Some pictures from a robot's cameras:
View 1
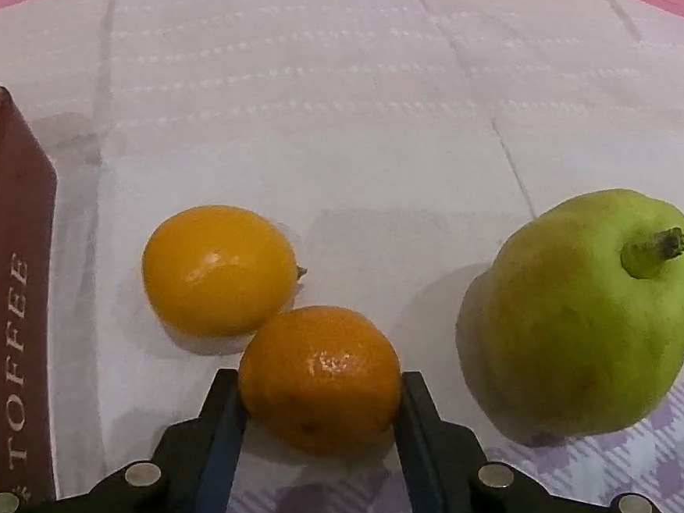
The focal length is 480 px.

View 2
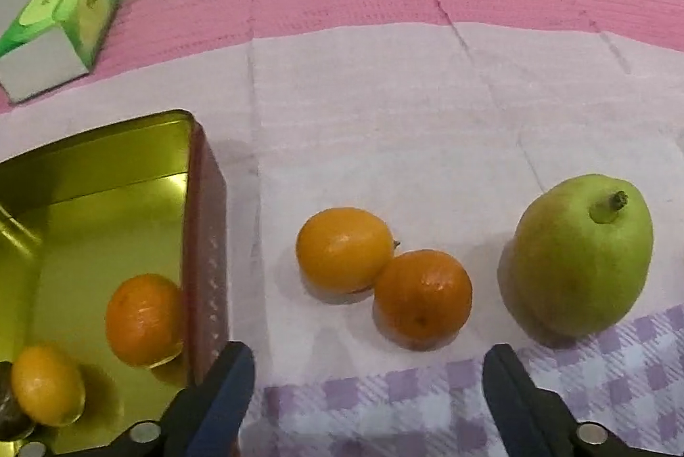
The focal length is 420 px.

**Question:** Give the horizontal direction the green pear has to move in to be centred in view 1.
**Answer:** left

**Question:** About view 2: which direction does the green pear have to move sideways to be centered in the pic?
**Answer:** left

